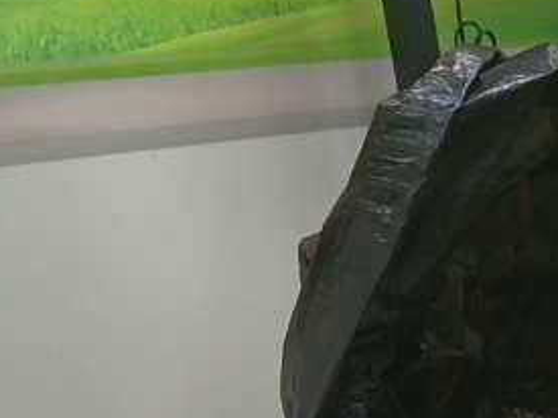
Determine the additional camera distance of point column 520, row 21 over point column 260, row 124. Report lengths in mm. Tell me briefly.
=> Just about 163 mm.
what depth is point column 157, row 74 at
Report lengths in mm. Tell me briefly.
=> The depth is 948 mm.
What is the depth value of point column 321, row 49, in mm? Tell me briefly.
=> 1029 mm or so.
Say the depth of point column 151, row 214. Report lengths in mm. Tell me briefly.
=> Approximately 918 mm.
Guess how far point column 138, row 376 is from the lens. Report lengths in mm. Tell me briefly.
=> 884 mm or so.
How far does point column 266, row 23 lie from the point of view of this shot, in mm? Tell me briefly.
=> I'd say 1007 mm.
